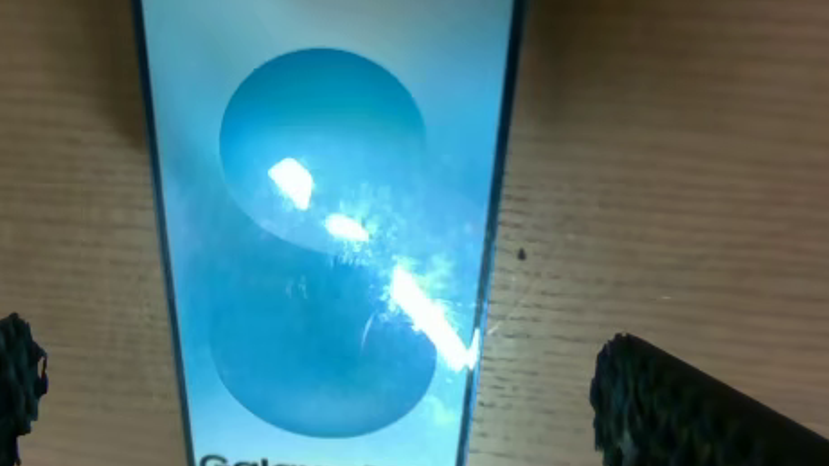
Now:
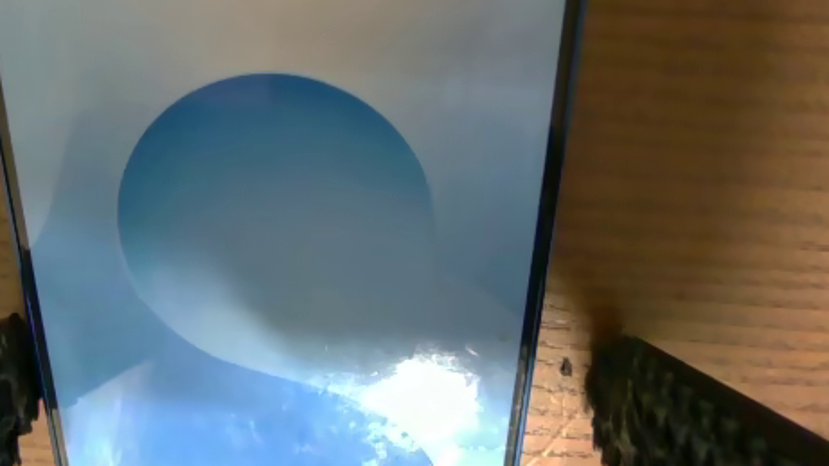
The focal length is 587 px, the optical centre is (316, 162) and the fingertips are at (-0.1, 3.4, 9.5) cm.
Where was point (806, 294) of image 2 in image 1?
[690, 203]
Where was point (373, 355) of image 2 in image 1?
[384, 237]
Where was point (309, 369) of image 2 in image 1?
[341, 246]
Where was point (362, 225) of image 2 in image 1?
[378, 148]
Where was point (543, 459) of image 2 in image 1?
[506, 323]
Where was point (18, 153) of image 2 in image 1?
[156, 102]
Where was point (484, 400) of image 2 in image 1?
[460, 271]
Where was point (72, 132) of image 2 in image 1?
[193, 82]
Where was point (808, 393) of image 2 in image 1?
[693, 276]
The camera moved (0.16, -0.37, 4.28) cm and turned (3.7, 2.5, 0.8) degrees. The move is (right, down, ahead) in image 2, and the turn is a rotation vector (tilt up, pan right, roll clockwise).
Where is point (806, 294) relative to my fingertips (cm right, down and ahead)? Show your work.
In image 1: (690, 203)
Lens distortion: small
Without the rotation = (690, 203) rotated by (-3.7, -2.5, -0.8) degrees = (658, 235)
Shift in x = 658 - 806 = -148 px
Pixels from centre = 658 - 316 = 342 px
Depth = (focal length * move right - pixels from centre * move ahead) / shift = (587 * 0.16 - 342 * 4.28) / (-148) = (93.92 - 1463.76) / (-148) = -1369.84 / (-148) = 9.3 cm
Right of the camera ~ 7.9 cm
Down from the camera ~ 2.1 cm
From the fingertips = (right, down, depth) - fingertips = (7.9, 2.1, 9.3) - (-0.1, 3.4, 9.5) = (8.0, -1.3, -0.2) cm
Would the fingertips close on that exact spot? no
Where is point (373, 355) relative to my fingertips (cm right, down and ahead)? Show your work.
In image 1: (384, 237)
Lens distortion: small
Without the rotation = (384, 237) rotated by (-3.7, -2.5, -0.8) degrees = (360, 275)
Shift in y = 275 - 355 = -80 px
Pixels from centre = 275 - 162 = 113 px
Depth = (focal length * move down - pixels from centre * move ahead) / shift = (587 * (-0.37) - 113 * 4.28) / (-80) = (-217.19 - 483.64) / (-80) = -700.83 / (-80) = 8.8 cm
Right of the camera = (x - centre x) * depth / focal length = (373 - 316) * 8.8 / 587 = 0.9 cm
Down from the camera = (y - centre y) * depth / focal length = (355 - 162) * 8.8 / 587 = 2.9 cm
From the fingertips = (right, down, depth) - fingertips = (0.9, 2.9, 8.8) - (-0.1, 3.4, 9.5) = (1.0, -0.5, -0.7) cm
Would the fingertips close on that exact spot? yes
